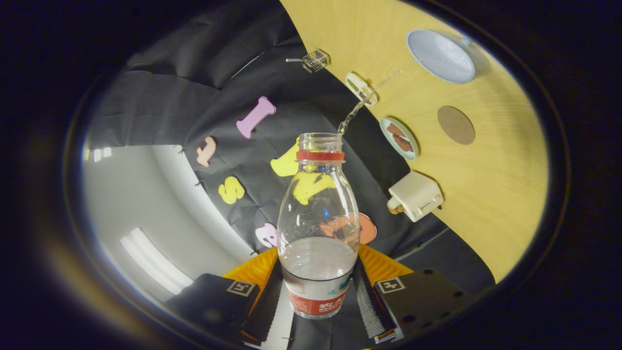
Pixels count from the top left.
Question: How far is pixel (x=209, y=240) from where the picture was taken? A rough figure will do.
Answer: 139 cm

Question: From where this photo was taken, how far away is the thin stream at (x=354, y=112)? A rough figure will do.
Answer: 69 cm

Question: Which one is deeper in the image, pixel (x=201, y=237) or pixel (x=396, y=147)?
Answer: pixel (x=201, y=237)

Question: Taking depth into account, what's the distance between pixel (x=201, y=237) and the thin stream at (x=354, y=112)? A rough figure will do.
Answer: 192 cm

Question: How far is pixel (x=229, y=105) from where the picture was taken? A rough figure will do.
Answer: 87 cm

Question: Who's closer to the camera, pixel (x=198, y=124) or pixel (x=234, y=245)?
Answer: pixel (x=198, y=124)

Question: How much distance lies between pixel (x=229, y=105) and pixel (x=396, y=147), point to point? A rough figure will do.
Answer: 108 cm

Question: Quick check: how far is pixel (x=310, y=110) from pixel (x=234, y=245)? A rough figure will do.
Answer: 159 cm

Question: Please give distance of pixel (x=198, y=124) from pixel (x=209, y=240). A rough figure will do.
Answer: 140 cm

